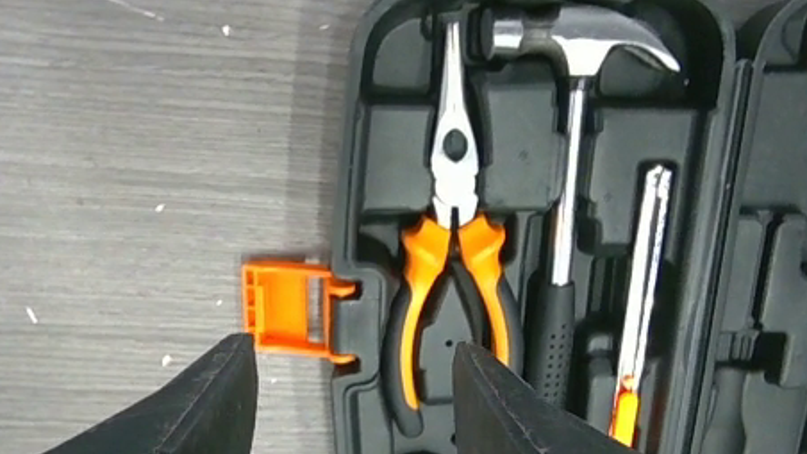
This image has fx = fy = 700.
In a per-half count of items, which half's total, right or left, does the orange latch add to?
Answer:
left
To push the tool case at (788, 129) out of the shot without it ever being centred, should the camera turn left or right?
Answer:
left
